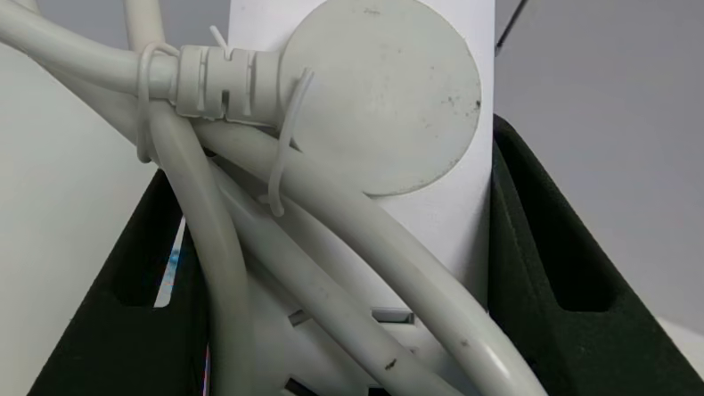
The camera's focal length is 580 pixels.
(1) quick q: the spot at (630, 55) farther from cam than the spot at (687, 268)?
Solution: no
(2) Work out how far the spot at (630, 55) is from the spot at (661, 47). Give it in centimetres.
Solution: 1.8 cm
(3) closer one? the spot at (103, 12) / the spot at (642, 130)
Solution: the spot at (642, 130)
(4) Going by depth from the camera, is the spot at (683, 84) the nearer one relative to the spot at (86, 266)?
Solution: yes
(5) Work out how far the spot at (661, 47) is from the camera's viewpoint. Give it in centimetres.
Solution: 37.8 cm
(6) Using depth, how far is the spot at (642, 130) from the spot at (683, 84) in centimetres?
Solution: 4.6 cm
